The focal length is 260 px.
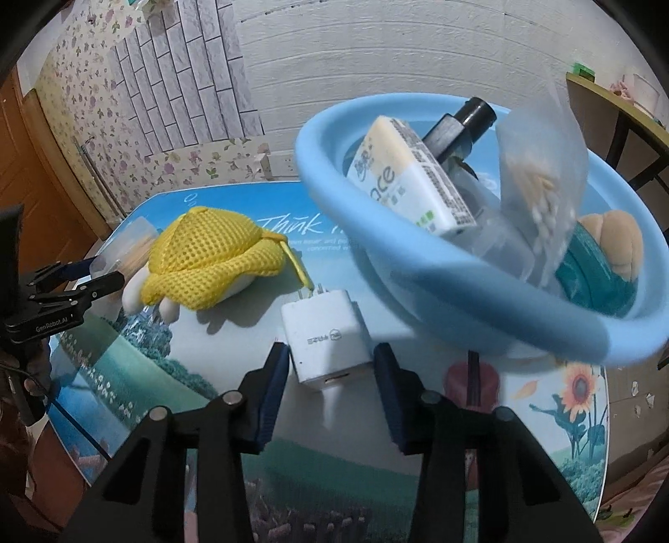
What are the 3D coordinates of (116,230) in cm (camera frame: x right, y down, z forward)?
(-33.6, -8.0, 29.1)

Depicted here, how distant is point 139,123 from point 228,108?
1.586 feet

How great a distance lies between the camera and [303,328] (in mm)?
126

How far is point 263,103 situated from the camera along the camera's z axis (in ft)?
2.004

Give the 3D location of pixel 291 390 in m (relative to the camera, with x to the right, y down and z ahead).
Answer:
(-0.022, 0.060, 0.132)

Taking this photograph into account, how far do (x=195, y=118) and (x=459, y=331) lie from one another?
98.6 cm

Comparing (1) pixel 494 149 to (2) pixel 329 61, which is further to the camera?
(2) pixel 329 61

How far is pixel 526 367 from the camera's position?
4.63 inches

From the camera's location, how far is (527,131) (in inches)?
2.47

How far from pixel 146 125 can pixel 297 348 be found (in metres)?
1.158

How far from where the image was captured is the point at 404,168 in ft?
0.300

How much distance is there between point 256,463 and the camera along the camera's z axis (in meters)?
0.106

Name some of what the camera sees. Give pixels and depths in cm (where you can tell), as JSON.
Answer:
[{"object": "white charger plug", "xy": [324, 338], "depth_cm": 12.1}, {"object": "clear bag", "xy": [539, 188]}, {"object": "tissue pack", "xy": [410, 183], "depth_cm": 9.1}, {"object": "dark bottle", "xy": [460, 125], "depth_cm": 11.3}, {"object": "blue basin", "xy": [418, 267], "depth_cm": 5.7}]

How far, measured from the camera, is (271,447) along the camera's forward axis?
11.2cm

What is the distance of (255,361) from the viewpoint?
14.4 cm

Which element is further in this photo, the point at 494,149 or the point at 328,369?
the point at 494,149

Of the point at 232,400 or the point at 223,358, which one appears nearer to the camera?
the point at 232,400

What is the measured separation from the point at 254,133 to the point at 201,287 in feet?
2.567
